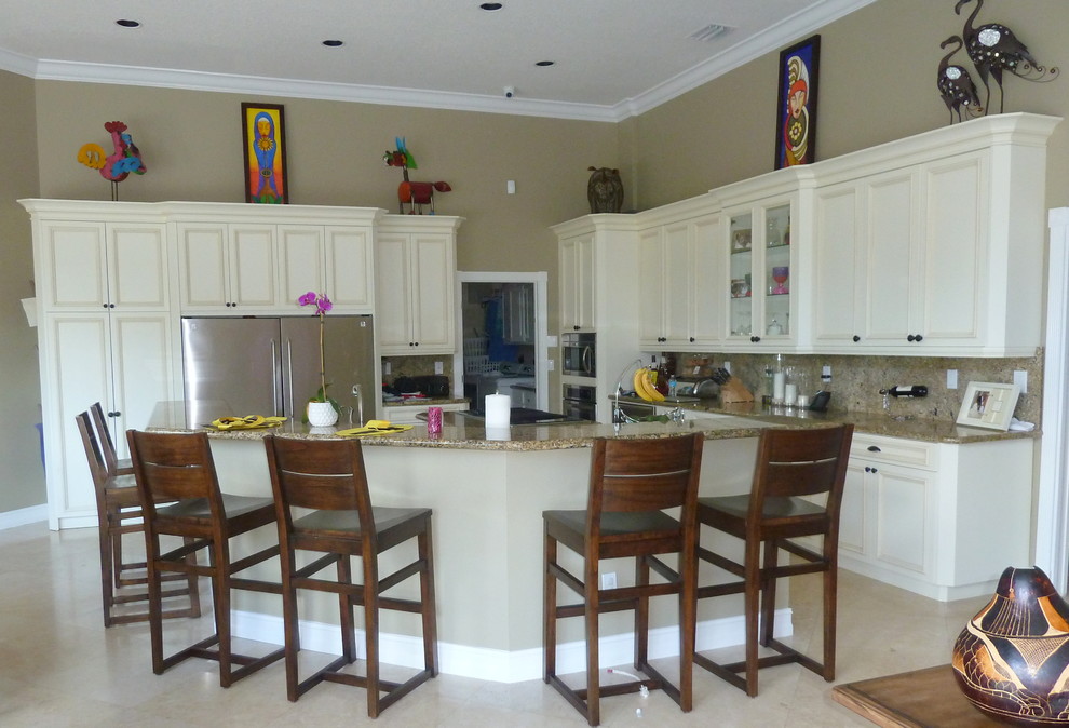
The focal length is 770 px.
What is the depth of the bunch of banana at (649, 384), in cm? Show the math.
Edges: (648, 367), (648, 402)
True size: about 22.8 cm
Size in pixels = 402 - 367 = 35 px
Distance = focal length * true size / size in pixels = 770 * 22.8 / 35 = 501.6 cm
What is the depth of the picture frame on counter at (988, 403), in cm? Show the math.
Edges: (961, 401), (1015, 408)
True size: about 28.4 cm
Size in pixels = sqrt((1015 - 961)^2 + (408 - 401)^2) = 54 px
Distance = focal length * true size / size in pixels = 770 * 28.4 / 54 = 405.0 cm
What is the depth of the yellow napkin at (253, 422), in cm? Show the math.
Edges: (210, 425), (286, 420)
True size: about 36.4 cm
Size in pixels = sqrt((286 - 210)^2 + (425 - 420)^2) = 76 px
Distance = focal length * true size / size in pixels = 770 * 36.4 / 76 = 368.8 cm
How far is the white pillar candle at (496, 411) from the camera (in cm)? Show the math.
Edges: (497, 393), (497, 429)
True size: about 15.6 cm
Size in pixels = 429 - 393 = 36 px
Distance = focal length * true size / size in pixels = 770 * 15.6 / 36 = 333.7 cm
